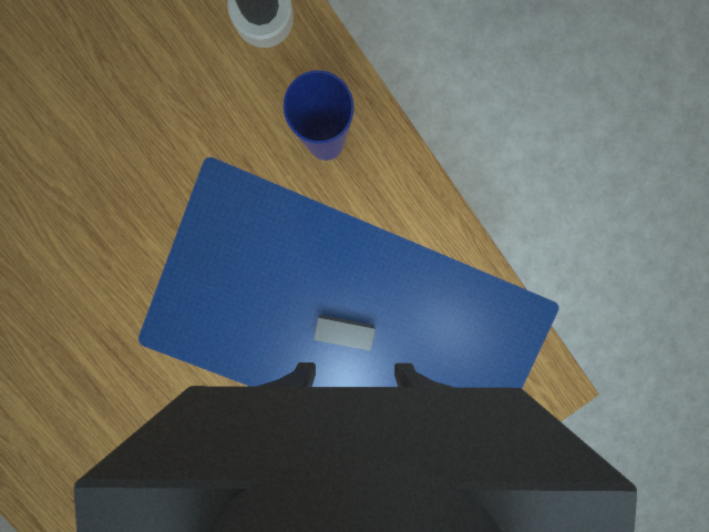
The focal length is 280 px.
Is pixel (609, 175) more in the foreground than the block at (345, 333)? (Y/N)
N
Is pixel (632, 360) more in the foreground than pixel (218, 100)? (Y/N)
N
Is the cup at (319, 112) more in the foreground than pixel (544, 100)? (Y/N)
Y
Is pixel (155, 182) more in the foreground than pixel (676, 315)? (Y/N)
Y
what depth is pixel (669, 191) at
The estimated depth of pixel (669, 191) from the camera is 108.9 centimeters.
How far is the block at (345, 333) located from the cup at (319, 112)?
Going straight from the block at (345, 333) to the cup at (319, 112) covers 32.4 centimeters.
